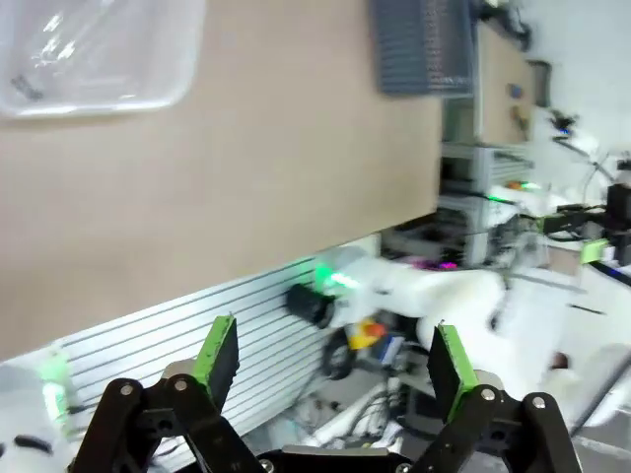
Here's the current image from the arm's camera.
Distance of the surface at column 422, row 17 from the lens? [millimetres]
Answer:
527
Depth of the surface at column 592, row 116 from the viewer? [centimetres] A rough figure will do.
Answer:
251
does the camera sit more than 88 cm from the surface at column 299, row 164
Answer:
nope
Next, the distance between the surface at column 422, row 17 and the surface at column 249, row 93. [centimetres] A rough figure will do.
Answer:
34
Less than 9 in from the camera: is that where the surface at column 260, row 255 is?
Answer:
nope
